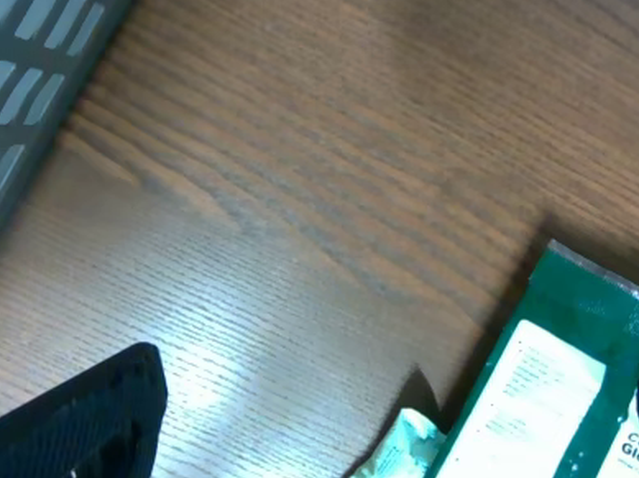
[INFO] gripper advance needed to reach the green package: 0.122 m
[INFO] the green package sideways distance from gripper: right 0.077 m
[INFO] gripper line to the green package, vertical (wrist cam): down 0.164 m
